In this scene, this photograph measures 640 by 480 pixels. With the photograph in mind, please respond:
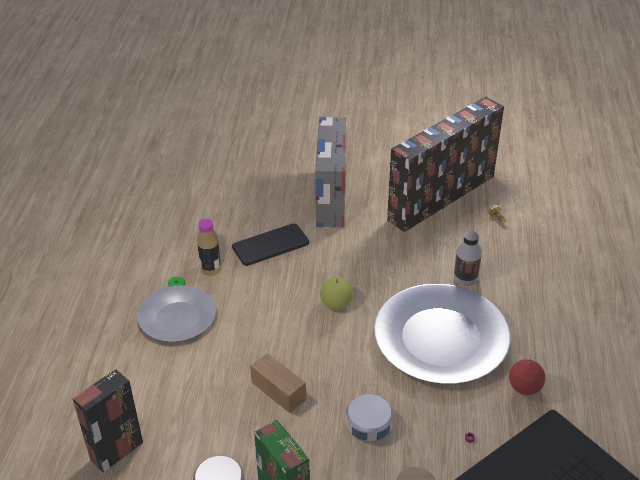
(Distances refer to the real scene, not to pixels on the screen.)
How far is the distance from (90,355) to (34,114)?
2.941 ft

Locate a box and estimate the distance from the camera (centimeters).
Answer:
(443, 163), 202.9 centimeters

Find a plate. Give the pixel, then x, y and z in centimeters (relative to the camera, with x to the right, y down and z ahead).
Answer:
(442, 333), at (24.3, 18.6, 182.9)

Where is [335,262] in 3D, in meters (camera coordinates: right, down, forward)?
(0.034, 0.049, 1.992)

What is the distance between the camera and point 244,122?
239.5cm

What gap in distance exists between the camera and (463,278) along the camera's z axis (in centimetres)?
192.3

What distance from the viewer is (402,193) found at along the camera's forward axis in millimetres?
2003

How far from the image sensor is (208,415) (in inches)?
66.39

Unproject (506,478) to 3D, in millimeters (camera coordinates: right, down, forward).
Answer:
(317, 406, 1567)

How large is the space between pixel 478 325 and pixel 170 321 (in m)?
0.62

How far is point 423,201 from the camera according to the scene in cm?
205.2

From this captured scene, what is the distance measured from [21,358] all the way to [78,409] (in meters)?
0.34

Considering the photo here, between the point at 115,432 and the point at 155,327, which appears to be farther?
the point at 155,327

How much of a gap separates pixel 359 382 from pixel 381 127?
84.8cm

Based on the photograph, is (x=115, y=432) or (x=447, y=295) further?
(x=447, y=295)

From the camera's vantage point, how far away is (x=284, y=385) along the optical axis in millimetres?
1674

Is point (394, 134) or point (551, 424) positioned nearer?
point (551, 424)

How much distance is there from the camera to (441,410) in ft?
5.55

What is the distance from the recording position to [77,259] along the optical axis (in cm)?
200.5
